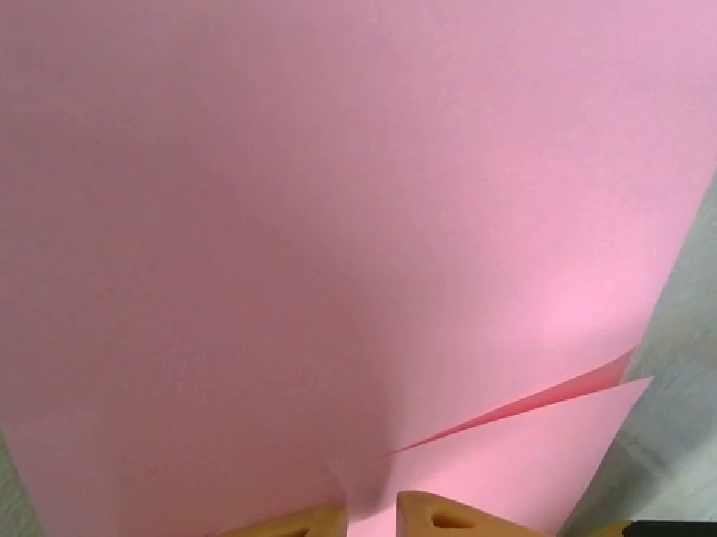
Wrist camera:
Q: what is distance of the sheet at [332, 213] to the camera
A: 6.4 cm.
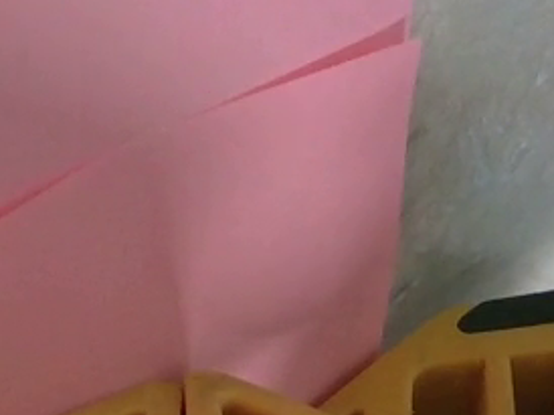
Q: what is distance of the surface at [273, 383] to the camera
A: 10.8 cm.
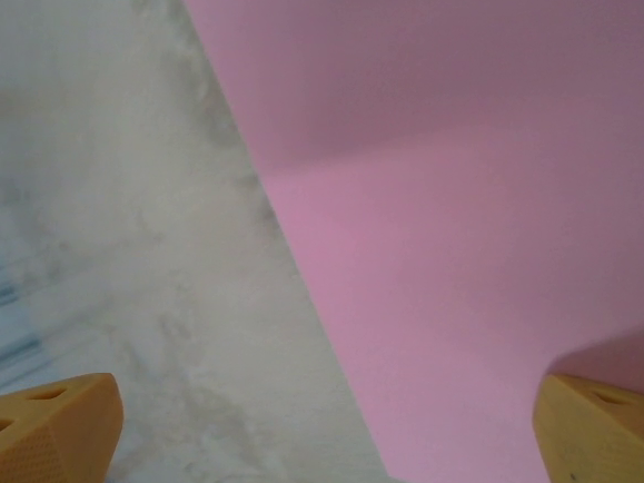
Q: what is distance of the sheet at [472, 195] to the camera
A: 8.7 cm.
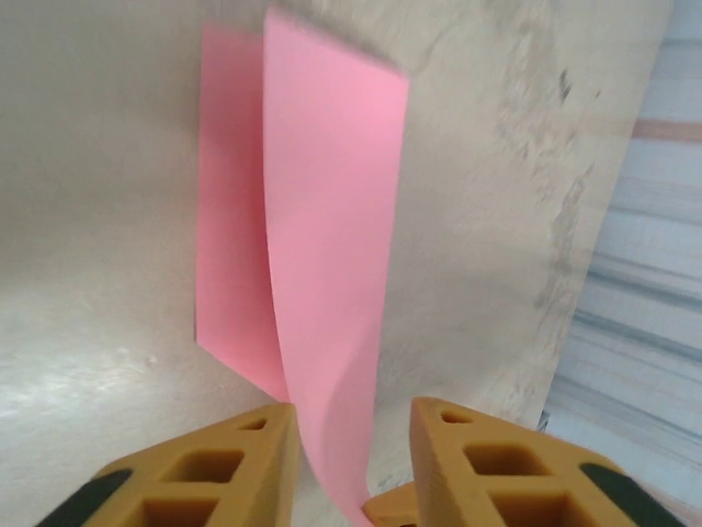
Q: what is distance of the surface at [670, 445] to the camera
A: 61.7 cm.
